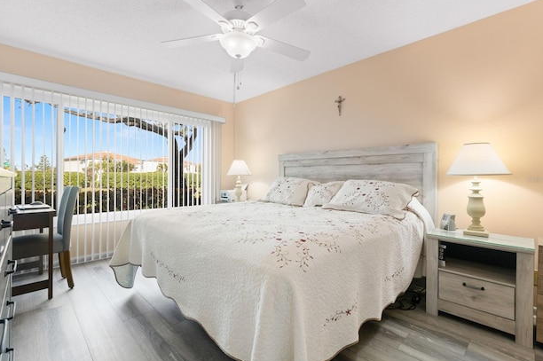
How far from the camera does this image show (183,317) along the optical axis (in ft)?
6.38

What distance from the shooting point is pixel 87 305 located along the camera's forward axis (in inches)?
84.4

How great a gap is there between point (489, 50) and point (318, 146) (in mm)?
1925

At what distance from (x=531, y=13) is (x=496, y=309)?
7.45ft

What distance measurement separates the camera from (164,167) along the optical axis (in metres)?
3.96

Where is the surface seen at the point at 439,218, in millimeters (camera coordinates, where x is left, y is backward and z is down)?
(-1612, -2485, 364)

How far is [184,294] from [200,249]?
335 mm

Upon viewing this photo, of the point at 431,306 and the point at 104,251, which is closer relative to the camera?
the point at 431,306

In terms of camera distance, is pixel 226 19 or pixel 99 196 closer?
pixel 226 19

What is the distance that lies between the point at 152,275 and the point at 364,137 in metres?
2.58

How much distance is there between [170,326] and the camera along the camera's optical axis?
1.84 meters

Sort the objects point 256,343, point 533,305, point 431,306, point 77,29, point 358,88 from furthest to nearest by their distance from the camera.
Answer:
point 358,88 > point 77,29 > point 431,306 > point 533,305 > point 256,343

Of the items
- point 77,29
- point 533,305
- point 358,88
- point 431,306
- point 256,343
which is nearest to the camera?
point 256,343

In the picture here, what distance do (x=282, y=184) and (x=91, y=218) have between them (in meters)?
2.43

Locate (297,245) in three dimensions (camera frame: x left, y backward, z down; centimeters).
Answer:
(-13, -131, 32)

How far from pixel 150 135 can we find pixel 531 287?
4248mm

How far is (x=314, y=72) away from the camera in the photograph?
343cm

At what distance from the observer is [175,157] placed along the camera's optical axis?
13.4ft

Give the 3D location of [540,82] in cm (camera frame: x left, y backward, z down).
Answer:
(-209, -200, -76)

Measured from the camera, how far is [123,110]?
3.54 meters

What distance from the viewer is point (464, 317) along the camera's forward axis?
1886 millimetres

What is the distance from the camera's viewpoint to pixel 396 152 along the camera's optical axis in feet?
8.97

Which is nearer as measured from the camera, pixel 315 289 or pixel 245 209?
pixel 315 289
